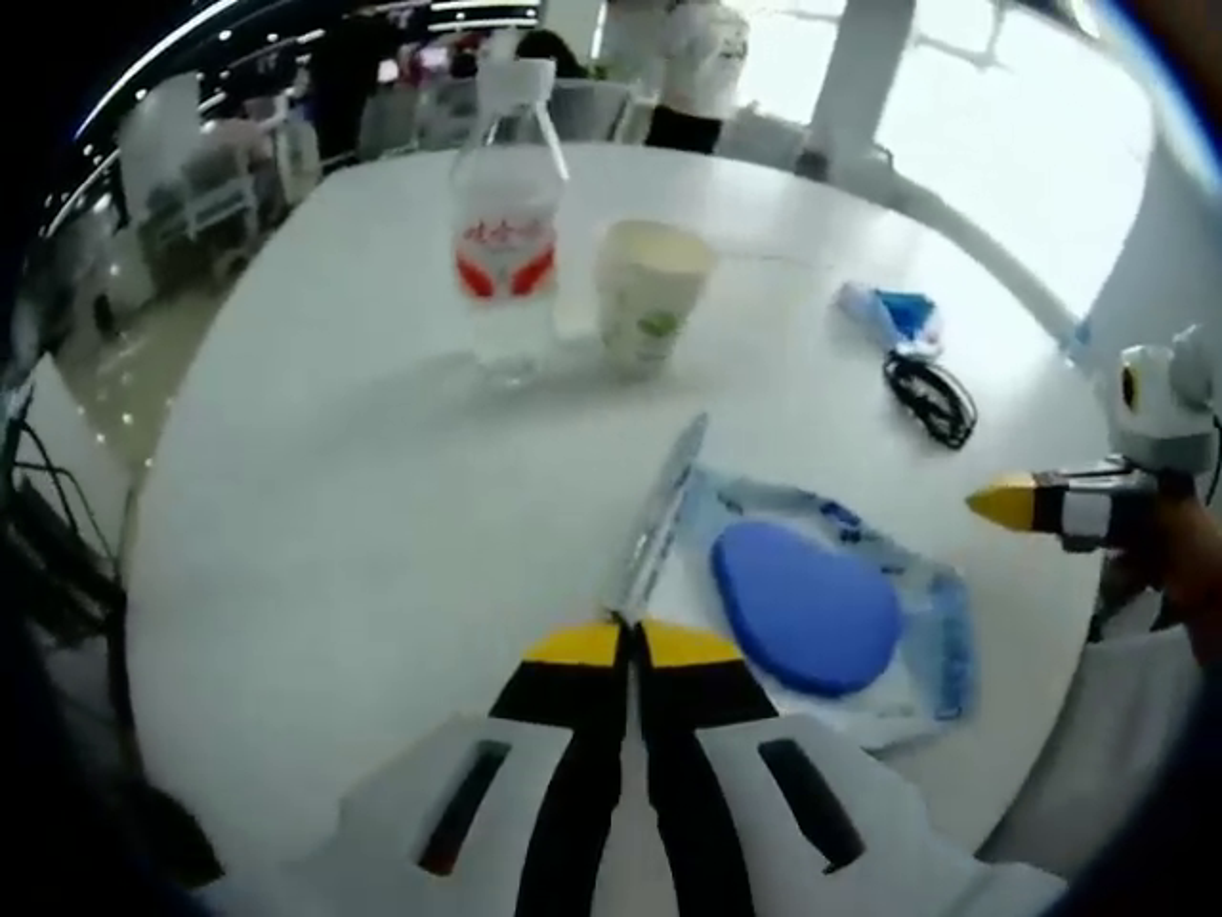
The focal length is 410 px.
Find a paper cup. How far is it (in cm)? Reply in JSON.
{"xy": [650, 291], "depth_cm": 19.2}
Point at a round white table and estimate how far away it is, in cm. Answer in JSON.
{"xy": [344, 497], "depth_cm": 16.3}
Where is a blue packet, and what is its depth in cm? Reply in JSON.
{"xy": [884, 316], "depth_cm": 32.5}
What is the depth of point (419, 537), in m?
0.161
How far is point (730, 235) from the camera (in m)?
0.434
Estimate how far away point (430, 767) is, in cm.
4.6
